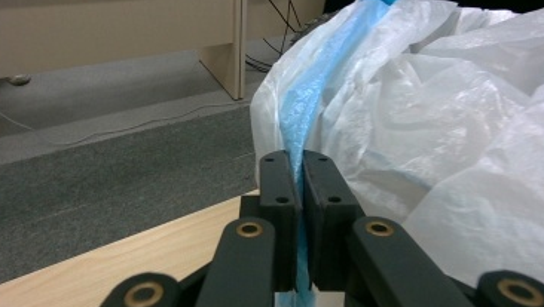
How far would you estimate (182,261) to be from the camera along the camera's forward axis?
34.4cm

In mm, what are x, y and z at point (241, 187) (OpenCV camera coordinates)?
(-121, 137, 1286)

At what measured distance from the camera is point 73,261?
33.2cm

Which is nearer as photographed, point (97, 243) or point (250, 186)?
point (97, 243)

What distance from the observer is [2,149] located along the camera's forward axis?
132.4cm

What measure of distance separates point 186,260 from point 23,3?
47.45 inches

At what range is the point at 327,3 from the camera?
1.411 m

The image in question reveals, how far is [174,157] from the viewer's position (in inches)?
54.24

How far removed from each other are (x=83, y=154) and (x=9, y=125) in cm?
43.4

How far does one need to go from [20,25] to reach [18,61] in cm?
13.3

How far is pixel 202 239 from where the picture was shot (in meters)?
0.367

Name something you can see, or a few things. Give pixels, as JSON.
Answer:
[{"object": "bag", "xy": [436, 113]}, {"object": "film", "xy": [296, 126]}]

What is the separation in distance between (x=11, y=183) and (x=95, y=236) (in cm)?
44.9

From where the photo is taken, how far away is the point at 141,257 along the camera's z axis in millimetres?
344

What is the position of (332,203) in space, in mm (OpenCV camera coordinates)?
(15, 12, 79)

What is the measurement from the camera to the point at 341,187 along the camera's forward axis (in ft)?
0.287

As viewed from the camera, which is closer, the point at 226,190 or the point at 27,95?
the point at 226,190

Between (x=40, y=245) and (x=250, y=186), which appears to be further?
(x=250, y=186)
